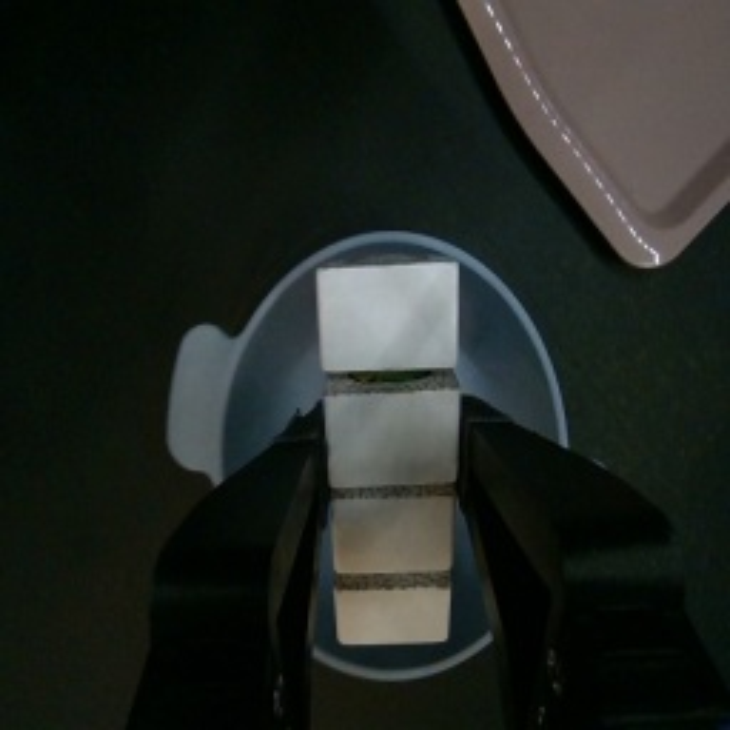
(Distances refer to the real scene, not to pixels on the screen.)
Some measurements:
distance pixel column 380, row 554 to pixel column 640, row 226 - 15.9 centimetres
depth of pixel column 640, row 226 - 19.4 centimetres
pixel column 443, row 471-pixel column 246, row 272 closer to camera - pixel column 443, row 471
